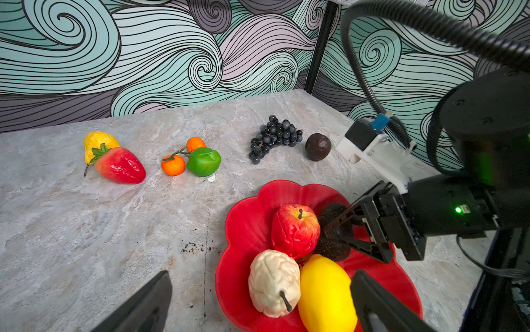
Q: If the yellow fruit at <96, 137> slid into the dark fruit at <317, 143>, which way would the dark fruit at <317, 143> get knocked from the camera's view, left or right?
A) left
B) right
A: B
Q: If the strawberry at <118, 165> got shoved away from the dark fruit at <317, 143>, would it move to the right from the camera's view?
A) no
B) yes
A: A
Q: Which side of centre would the strawberry at <118, 165> appear on in a copy of this photo wrongly mirrored left-to-right once, left or right?
A) right
B) left
A: A
